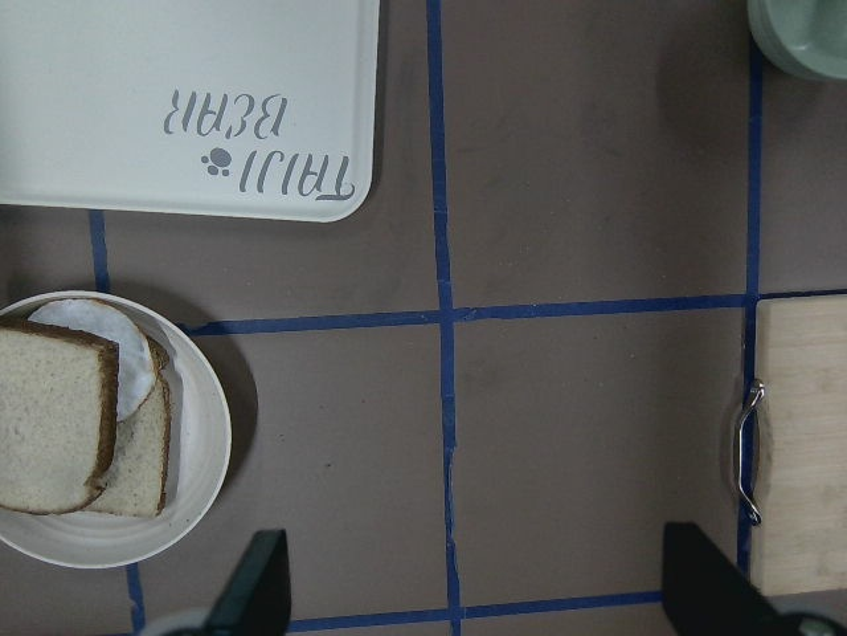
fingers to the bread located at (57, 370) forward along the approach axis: 238 mm
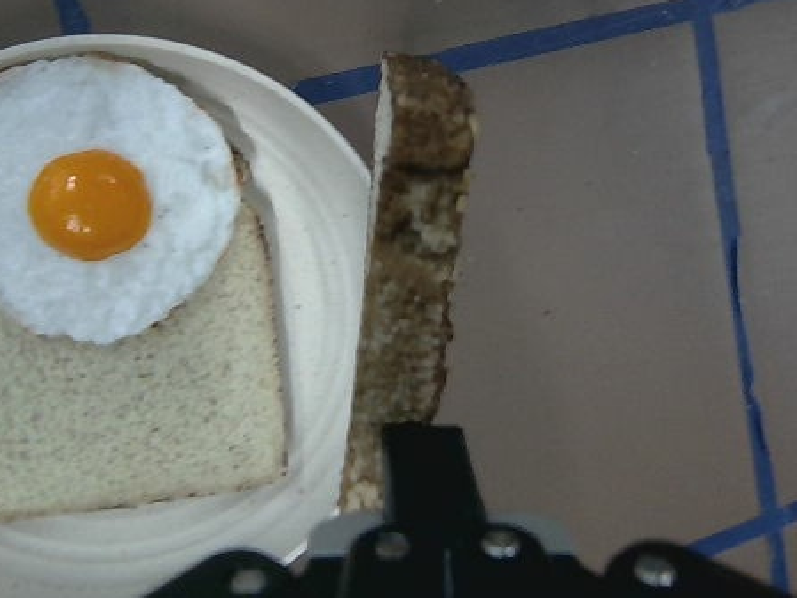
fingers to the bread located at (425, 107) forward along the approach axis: 6 mm
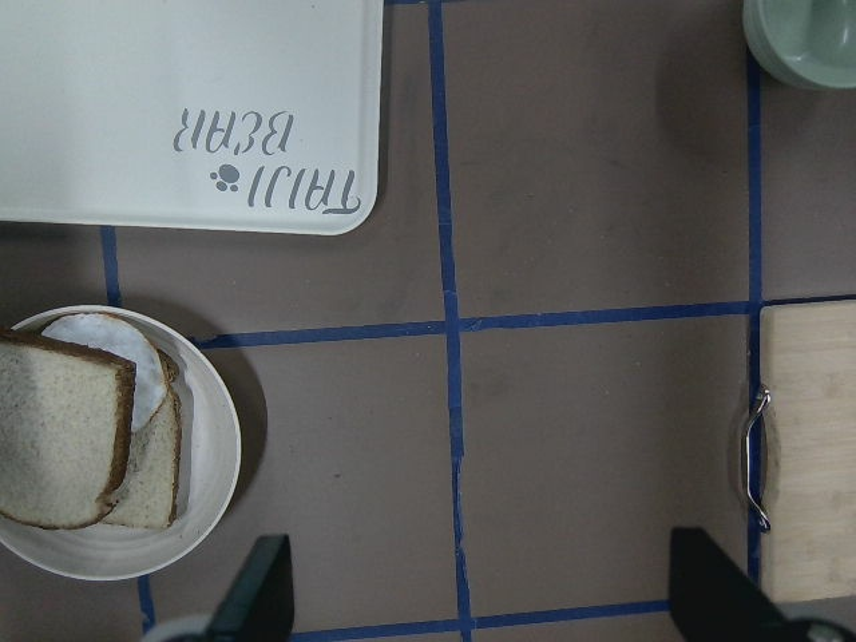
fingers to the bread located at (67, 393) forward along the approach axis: 254 mm
